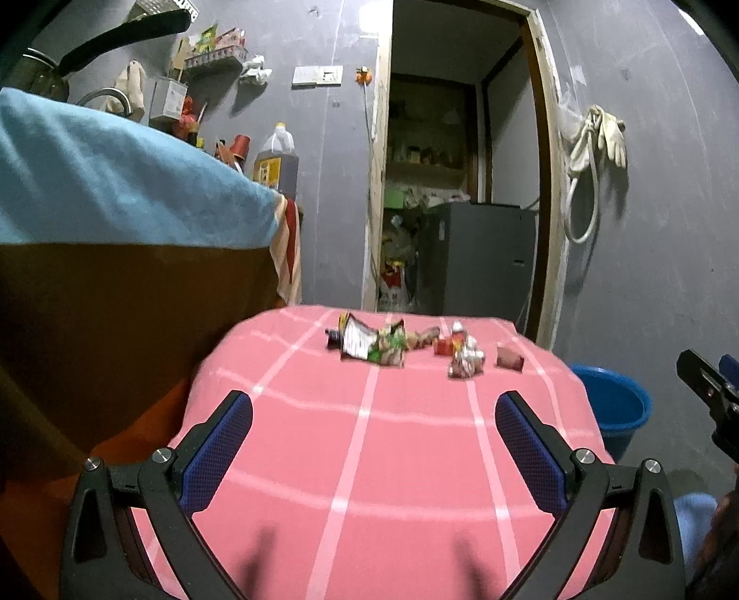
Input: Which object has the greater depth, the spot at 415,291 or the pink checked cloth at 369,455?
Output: spot at 415,291
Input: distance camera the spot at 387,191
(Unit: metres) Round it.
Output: 2.00
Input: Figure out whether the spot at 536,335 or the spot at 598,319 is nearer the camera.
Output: spot at 598,319
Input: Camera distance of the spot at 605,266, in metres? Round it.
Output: 0.78
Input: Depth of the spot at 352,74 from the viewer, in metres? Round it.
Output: 0.78
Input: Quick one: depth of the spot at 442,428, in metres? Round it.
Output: 0.23
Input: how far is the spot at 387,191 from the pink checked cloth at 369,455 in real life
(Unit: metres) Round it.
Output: 2.02
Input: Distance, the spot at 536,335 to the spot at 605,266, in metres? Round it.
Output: 0.41
